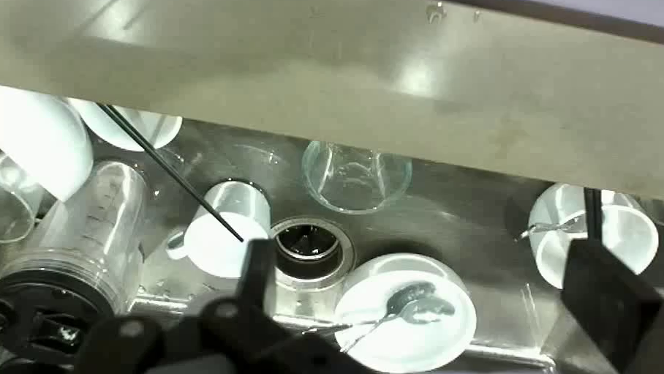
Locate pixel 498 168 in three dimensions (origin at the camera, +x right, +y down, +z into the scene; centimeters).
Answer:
(10.4, -1.1, 33.9)

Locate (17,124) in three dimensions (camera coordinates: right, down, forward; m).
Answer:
(-0.239, -0.048, 0.406)

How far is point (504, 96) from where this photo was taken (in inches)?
12.23

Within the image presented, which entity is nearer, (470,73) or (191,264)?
(470,73)

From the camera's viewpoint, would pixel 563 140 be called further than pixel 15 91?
No

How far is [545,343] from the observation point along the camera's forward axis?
0.710 m

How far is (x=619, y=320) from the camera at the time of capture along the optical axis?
13.1 centimetres

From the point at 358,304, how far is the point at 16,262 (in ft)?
1.152

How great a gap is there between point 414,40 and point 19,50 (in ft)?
0.724

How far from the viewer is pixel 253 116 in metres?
0.322

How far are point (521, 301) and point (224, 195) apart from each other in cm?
39.6

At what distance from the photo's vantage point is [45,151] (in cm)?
43.3

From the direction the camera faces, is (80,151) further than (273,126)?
Yes

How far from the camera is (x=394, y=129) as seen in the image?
324 millimetres

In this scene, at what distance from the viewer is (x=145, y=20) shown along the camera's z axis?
0.291 meters

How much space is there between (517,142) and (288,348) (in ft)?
0.882

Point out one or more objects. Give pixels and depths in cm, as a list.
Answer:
- white cup [229,236]: 53.7 cm
- lidded bottle [93,228]: 46.2 cm
- white bowl [409,350]: 66.2 cm

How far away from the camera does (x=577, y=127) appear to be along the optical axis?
1.052ft
